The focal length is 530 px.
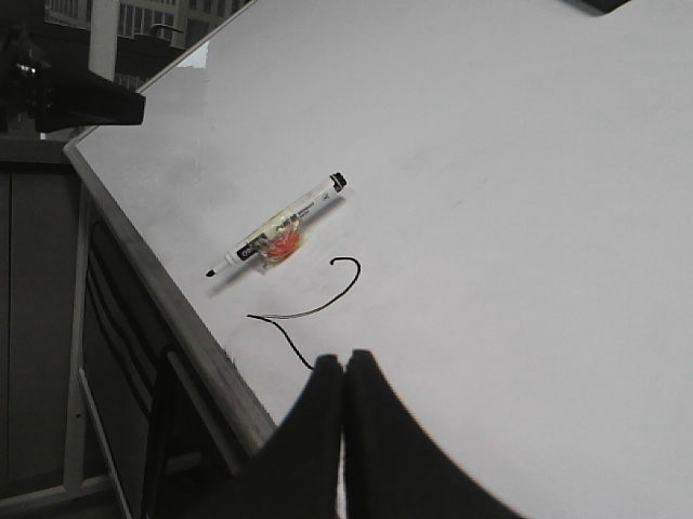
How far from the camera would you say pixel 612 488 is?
23.4 cm

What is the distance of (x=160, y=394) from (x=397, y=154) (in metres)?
0.375

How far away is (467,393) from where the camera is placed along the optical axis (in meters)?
0.293

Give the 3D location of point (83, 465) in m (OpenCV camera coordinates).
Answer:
(-0.579, 0.471, 1.160)

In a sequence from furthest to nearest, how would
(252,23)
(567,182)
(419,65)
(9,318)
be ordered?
(9,318), (252,23), (419,65), (567,182)

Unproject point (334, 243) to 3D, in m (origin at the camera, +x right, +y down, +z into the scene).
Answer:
(-0.013, -0.004, 0.422)

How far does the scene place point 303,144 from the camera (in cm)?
53.8

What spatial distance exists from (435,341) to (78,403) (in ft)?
3.335

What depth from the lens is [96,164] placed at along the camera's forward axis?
0.746 metres

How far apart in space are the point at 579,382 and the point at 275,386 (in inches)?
7.41

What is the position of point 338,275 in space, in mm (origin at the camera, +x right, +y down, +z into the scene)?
(-9, 20, 398)

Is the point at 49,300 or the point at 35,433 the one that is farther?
the point at 35,433

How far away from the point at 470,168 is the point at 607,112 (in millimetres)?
100

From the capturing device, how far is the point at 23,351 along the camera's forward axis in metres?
1.022

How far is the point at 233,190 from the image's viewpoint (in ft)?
1.784

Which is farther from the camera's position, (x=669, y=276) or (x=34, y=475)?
(x=34, y=475)

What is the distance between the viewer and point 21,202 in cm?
91.6

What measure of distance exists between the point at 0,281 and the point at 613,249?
101.2 cm

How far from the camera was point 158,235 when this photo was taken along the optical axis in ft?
1.814

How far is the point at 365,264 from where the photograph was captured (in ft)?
1.284

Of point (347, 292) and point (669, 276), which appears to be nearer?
point (669, 276)

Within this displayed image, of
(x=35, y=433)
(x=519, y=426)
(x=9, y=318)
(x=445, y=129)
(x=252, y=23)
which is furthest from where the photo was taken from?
(x=35, y=433)

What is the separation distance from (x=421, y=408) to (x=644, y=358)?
11.6 cm
